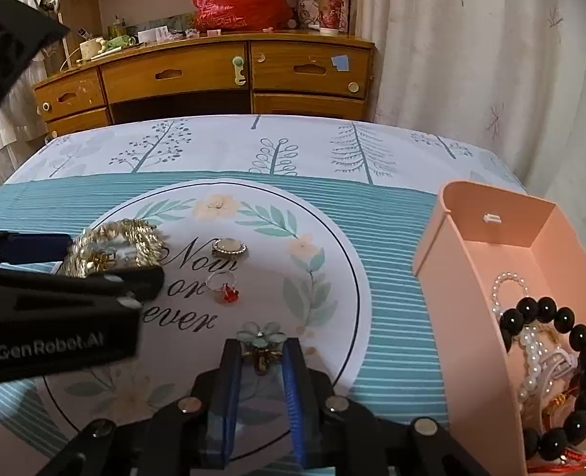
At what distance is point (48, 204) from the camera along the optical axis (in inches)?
8.19

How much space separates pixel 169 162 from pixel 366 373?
9.26 inches

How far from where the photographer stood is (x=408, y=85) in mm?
494

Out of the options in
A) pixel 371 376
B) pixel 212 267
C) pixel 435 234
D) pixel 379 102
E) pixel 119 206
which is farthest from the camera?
pixel 379 102

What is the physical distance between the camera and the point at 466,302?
10.9cm

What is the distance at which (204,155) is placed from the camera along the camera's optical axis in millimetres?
256

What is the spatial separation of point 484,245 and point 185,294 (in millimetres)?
202

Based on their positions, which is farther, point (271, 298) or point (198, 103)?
point (198, 103)

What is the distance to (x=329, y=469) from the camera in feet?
0.290

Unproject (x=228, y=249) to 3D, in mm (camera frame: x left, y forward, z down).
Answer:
(37, 167, 7)

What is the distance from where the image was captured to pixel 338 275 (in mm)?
161

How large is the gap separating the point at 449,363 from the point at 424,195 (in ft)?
0.490

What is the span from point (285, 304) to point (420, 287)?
3.12 inches

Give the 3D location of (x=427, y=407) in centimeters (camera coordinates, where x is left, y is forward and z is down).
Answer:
(-6.4, 10.8, 7.4)

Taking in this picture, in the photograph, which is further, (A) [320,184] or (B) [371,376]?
(A) [320,184]

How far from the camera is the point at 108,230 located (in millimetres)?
167

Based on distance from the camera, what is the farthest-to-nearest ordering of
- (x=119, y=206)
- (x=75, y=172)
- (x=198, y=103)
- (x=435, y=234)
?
(x=198, y=103)
(x=75, y=172)
(x=119, y=206)
(x=435, y=234)

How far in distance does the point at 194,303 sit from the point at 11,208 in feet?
0.879

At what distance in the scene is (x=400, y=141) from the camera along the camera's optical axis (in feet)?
0.994

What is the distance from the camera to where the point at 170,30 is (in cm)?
82.5

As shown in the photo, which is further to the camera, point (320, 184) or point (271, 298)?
point (320, 184)

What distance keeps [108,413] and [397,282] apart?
16.5 cm

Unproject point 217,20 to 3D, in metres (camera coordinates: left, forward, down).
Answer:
(0.223, 0.770, -0.740)
